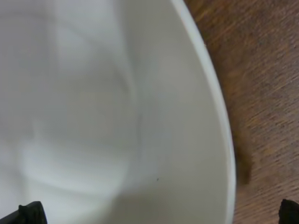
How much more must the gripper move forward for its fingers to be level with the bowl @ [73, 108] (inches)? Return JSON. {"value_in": 1.8}
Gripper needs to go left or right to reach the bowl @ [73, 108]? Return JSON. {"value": "left"}
